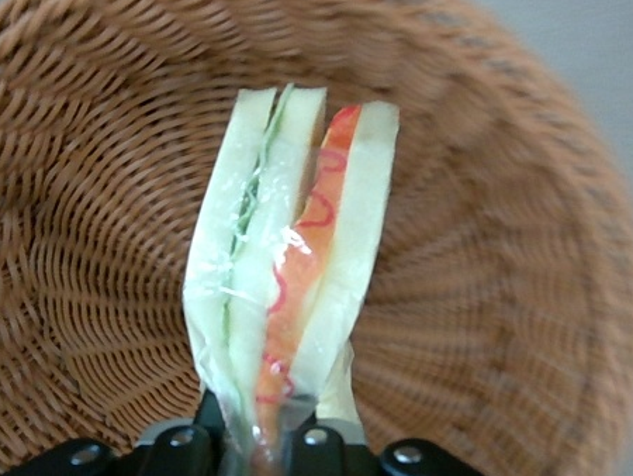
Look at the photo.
Give the depth of the point at <33, 166> relative to the camera. (in mm) Roughly is fine.
=> 233 millimetres
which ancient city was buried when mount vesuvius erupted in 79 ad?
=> pompeii was buried by the eruption, along with nearby towns like herculaneum.
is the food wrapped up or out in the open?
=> wrapped in clear plastic
The basket at <64, 213> closer than the sandwich at <290, 269>? True or false?
=> false
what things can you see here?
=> a wicker basket, packaged sandwiches, black gripper fingers
Is it the case that the point at <218, 475> lies farther from the camera than the point at <75, 11>? True or false?
=> false
between the point at <616, 176> and the point at <592, 400> which is further from camera
=> the point at <592, 400>
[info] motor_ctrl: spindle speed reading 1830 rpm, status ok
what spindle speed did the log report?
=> 1830 rpm
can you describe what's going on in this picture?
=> a black gripper is at the bottom of the view, with a clear packet of white bread sandwiches between its fingers. one has a green leafy filling and the other an orange filling with red squiggles. behind it is a round brown woven basket, with a plain greyish surface showing at the corner.
